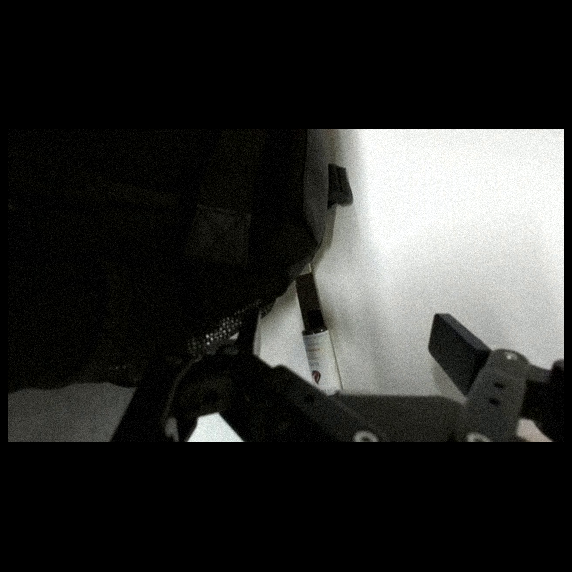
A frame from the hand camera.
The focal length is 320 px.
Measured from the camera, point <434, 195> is 27 cm away.
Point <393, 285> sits 28 cm from the camera.
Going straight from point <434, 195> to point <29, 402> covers 35 cm.
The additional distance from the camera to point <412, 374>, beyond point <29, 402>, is 5 cm.
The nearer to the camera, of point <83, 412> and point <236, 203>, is point <236, 203>.
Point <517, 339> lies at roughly 26 cm from the camera.
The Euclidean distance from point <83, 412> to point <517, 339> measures 36 cm.
